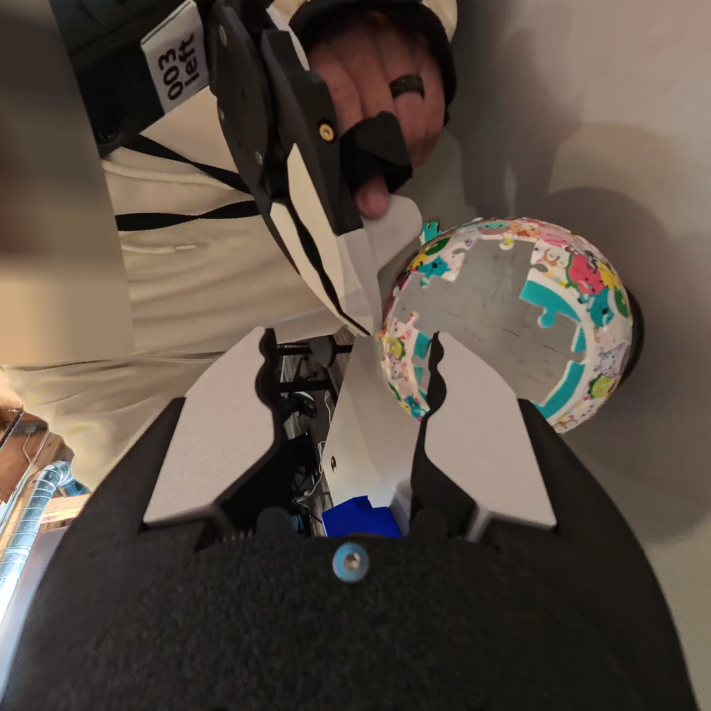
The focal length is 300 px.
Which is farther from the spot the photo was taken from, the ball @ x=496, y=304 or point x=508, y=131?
point x=508, y=131
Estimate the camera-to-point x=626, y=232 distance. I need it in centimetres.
17 centimetres
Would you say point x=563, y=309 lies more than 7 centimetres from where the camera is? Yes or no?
yes
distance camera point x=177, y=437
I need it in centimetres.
7 centimetres
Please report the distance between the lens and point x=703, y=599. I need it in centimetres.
15 centimetres
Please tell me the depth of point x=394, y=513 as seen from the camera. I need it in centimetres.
41 centimetres
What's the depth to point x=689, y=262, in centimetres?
15 centimetres
